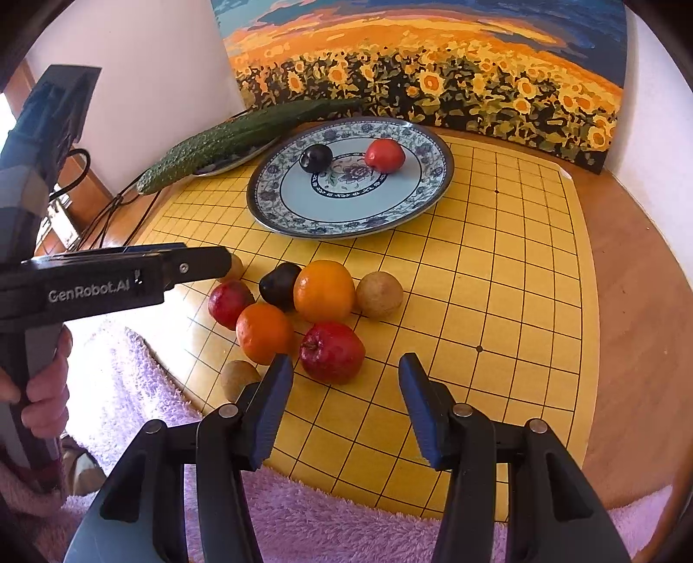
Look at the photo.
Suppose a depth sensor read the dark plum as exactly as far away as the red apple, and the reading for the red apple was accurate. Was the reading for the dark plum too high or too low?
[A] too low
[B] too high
A

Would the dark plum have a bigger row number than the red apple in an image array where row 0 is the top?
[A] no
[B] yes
A

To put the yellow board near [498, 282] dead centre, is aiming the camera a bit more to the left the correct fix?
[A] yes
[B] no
B

